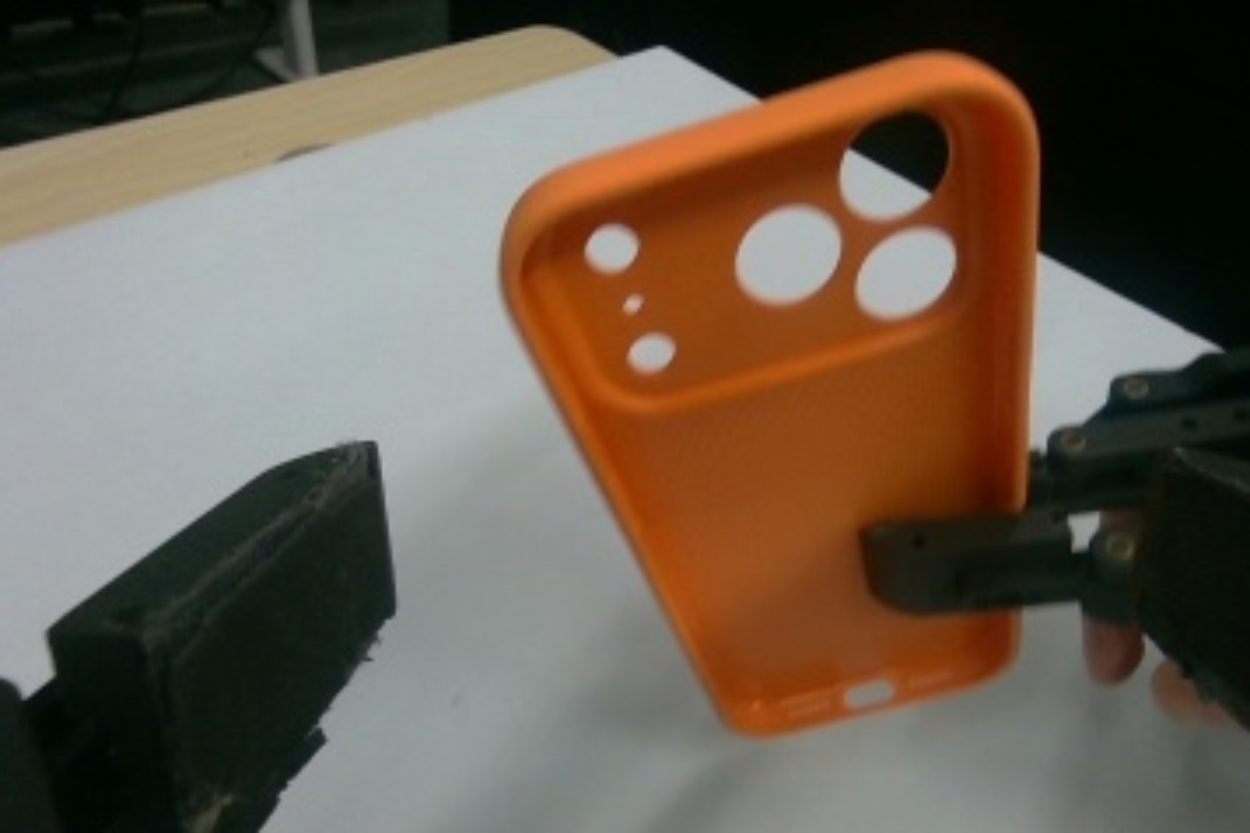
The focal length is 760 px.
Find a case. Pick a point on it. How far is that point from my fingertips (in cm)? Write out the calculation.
Where the fingertips would meet: at (762, 463), depth ~ 11.2 cm
Case: at (793, 474), depth ~ 14.0 cm
Ahead = object depth - fingertip depth = 14.0 - 11.2 = 2.8 cm
Right of the fingertips ~ 0.8 cm
Down from the fingertips ~ 0.4 cm
Straight-line distance = sqrt(ahead**2 + right**2 + down**2) = sqrt(2.8**2 + 0.8**2 + 0.4**2) = 2.9 cm
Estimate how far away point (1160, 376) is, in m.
0.170
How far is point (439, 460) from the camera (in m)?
0.252
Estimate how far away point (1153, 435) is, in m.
0.160
